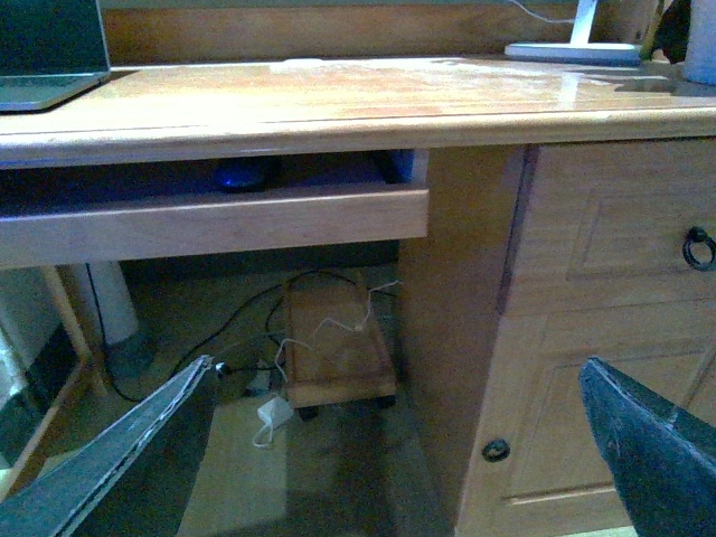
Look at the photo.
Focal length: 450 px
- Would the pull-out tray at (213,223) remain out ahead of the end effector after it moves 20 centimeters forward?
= Yes
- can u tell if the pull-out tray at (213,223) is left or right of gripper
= left
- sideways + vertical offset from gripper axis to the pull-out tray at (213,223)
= 13.0 centimeters left; 7.9 centimeters down
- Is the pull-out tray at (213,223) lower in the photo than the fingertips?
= No
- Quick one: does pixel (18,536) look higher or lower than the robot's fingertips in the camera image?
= Lower
